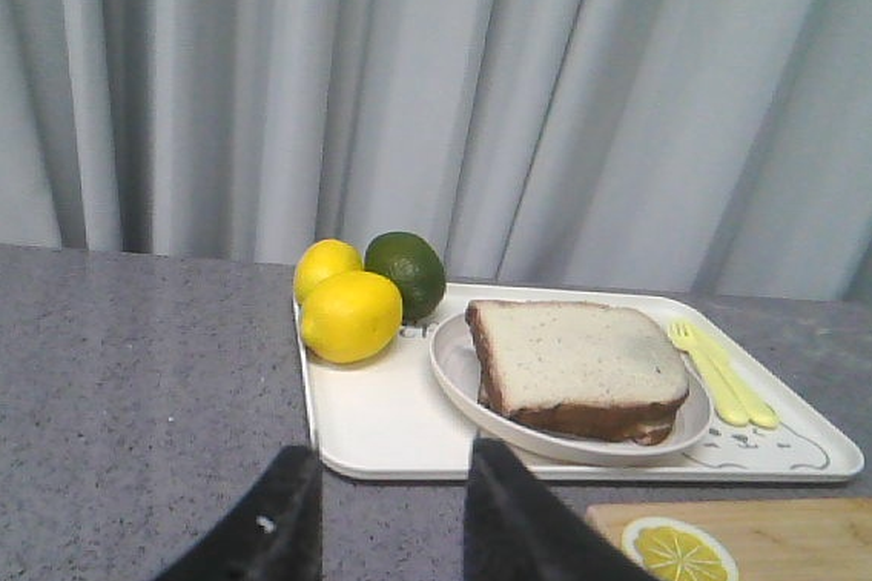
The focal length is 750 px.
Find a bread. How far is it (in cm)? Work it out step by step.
Pixel: (590, 371)
Edges: (480, 361), (688, 379)
Span in the image = sqrt((688 - 480)**2 + (379 - 361)**2) = 209 px
Physical span ~ 13.9 cm
Depth = focal length * physical span / span in the image = 750 * 13.9 / 209 = 49.9 cm
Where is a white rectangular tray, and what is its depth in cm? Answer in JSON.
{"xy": [384, 424], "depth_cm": 48.7}
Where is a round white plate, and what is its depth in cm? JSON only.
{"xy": [453, 352], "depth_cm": 57.7}
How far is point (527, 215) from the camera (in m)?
0.73
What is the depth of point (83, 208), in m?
0.67
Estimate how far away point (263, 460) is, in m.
0.44
